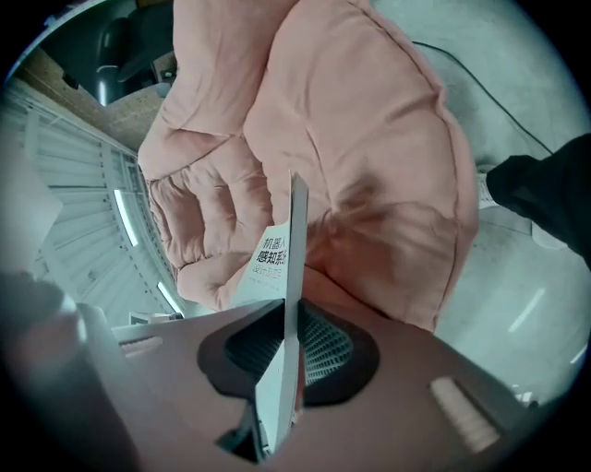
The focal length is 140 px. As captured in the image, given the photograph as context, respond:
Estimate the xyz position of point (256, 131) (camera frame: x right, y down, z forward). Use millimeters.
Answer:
(-77, -215, 255)

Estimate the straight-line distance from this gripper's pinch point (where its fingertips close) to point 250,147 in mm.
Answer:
350

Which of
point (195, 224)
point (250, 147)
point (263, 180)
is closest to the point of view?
point (250, 147)

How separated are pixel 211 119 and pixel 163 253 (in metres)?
5.074

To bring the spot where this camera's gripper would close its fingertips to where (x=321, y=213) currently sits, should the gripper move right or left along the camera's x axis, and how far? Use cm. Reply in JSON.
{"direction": "right", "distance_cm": 5.7}

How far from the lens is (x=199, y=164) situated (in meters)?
0.364

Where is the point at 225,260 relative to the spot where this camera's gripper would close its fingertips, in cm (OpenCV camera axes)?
(-20.0, 3.5, 30.0)

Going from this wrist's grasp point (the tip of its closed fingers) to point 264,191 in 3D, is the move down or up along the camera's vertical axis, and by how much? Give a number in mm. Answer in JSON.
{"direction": "up", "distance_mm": 166}

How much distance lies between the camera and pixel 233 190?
395 mm

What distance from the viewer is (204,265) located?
16.64 inches

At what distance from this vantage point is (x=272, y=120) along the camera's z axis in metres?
0.205

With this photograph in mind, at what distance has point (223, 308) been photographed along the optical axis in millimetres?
323

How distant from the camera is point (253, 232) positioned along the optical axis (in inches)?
15.29

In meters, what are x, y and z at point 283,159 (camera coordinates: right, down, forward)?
(-0.017, -0.140, 0.253)

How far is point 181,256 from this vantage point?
1.407ft

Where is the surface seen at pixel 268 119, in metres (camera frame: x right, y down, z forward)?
(-0.044, -0.204, 0.210)

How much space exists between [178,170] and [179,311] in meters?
3.905

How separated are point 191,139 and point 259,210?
29.0 cm

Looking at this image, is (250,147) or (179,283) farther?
(179,283)

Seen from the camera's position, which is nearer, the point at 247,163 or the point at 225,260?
the point at 247,163

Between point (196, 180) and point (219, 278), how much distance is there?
1.052 feet

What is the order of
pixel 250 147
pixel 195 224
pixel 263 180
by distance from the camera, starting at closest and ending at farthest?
1. pixel 250 147
2. pixel 263 180
3. pixel 195 224

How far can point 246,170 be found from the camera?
13.88 inches

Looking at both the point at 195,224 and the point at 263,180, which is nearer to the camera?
the point at 263,180

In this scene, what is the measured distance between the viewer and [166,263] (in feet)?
11.334

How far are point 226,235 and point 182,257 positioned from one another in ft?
0.701

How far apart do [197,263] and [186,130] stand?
0.430 metres
